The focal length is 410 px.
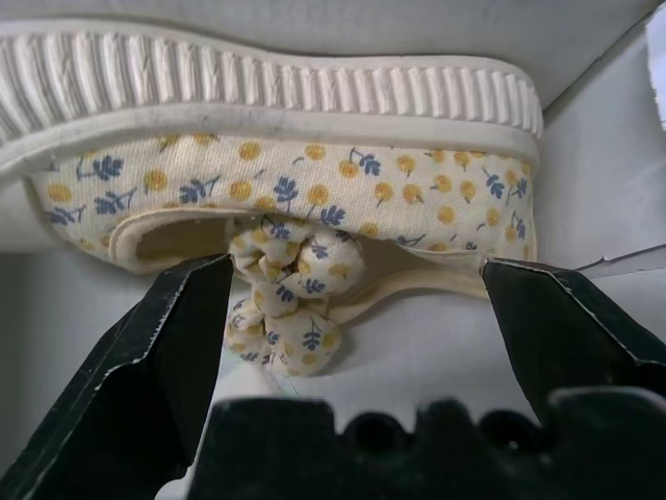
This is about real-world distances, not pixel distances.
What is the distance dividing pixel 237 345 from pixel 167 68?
88 mm

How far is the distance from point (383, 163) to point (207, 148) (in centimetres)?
4.5

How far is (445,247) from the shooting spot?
11.5 centimetres

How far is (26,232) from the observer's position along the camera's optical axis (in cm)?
10.5

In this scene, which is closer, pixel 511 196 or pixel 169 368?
pixel 169 368

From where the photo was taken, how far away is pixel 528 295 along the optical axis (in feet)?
0.275

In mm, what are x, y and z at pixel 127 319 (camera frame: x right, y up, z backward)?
(-34, -12, -69)

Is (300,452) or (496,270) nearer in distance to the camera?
(300,452)

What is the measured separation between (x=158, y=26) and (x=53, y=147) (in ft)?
0.119

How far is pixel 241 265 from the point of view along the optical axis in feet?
0.364

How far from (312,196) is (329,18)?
47 mm

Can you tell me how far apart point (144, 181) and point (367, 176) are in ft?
0.180

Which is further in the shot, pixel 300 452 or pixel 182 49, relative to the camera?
pixel 182 49

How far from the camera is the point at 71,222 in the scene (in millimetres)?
100

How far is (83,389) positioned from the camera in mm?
56

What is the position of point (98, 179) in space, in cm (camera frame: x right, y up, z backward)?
(-5.4, 1.7, -9.6)

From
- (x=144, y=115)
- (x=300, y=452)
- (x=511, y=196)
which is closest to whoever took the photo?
(x=300, y=452)

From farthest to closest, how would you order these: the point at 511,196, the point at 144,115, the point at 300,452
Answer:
the point at 511,196 > the point at 144,115 > the point at 300,452

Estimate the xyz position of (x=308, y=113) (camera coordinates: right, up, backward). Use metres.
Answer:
(-0.005, 0.034, -0.103)

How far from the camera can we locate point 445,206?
0.113m

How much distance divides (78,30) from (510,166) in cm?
11.5

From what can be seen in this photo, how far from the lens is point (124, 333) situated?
6.4cm

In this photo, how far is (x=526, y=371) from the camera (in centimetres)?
8.3
